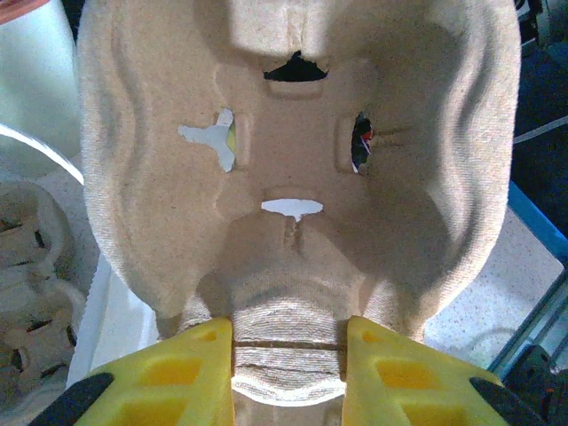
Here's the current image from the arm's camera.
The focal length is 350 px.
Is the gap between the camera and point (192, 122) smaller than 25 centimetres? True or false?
True
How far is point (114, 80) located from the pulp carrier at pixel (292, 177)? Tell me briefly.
I'd say 6.1 centimetres.
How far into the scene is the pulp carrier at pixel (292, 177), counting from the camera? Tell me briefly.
Estimated at 12.0 centimetres.
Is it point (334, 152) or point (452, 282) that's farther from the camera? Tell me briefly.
Farther: point (334, 152)
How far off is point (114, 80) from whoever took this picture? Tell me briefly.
Depth: 8.0 centimetres.
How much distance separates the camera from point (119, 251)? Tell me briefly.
Point (119, 251) sits about 8.3 centimetres away.
